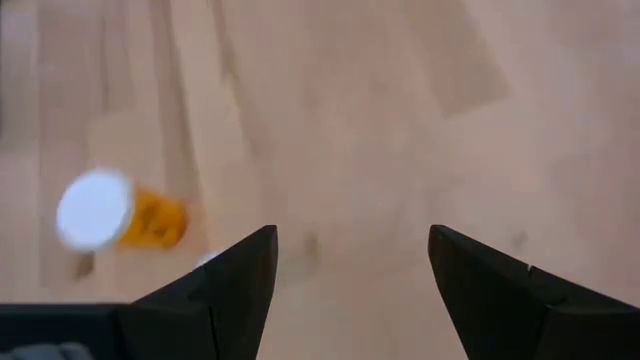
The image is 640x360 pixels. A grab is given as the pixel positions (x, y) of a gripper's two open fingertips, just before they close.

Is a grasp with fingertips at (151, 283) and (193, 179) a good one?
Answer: No

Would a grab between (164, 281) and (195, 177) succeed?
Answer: No

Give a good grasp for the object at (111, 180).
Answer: [[112, 267], [146, 168]]

